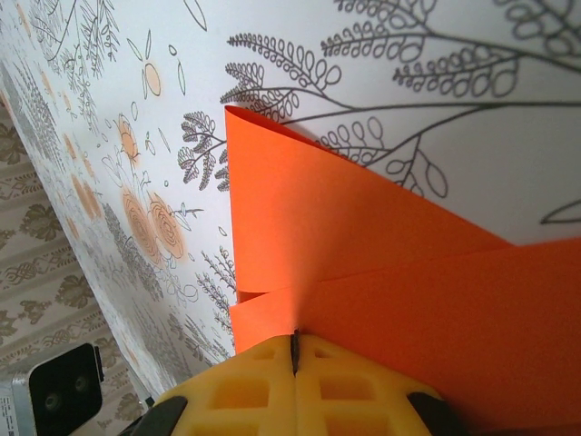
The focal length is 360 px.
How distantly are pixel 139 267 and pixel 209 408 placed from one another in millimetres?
182

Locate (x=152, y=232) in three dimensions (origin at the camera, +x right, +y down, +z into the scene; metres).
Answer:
(-0.067, 0.007, 0.168)

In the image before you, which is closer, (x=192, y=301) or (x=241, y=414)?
(x=241, y=414)

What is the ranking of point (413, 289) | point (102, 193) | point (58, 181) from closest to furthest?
point (413, 289)
point (102, 193)
point (58, 181)

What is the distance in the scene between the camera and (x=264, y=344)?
0.271 ft

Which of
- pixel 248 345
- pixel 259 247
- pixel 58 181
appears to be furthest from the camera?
pixel 58 181

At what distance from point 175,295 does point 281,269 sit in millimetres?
114

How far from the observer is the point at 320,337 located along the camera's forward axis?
0.084 meters

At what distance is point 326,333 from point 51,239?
70.2 cm

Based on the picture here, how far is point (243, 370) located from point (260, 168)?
0.041m

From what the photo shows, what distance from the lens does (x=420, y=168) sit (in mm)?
49

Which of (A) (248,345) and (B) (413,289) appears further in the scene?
(A) (248,345)

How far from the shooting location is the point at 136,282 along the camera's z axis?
0.250m

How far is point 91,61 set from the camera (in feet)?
0.455

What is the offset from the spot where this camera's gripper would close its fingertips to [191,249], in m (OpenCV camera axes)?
(-0.040, -0.024, 0.041)

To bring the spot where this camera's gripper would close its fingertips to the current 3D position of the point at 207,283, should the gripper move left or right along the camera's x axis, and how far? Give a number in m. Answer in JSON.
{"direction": "left", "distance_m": 0.034}

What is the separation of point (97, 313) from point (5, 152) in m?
0.327

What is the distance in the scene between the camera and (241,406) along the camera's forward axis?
2.69 inches

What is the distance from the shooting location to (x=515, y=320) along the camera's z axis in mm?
46

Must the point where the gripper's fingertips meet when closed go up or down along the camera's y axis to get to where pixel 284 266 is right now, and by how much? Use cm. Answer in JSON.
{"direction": "up", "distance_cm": 2.4}

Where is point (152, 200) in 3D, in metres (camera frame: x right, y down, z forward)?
(-0.058, -0.007, 0.147)

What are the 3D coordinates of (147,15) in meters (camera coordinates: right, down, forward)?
(-0.038, -0.052, 0.091)

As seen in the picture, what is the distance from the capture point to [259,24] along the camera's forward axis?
62 millimetres

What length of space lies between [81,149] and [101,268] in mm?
203

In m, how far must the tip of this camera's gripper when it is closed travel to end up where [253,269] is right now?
0.025

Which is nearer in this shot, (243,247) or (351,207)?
(351,207)

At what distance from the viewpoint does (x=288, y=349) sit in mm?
80
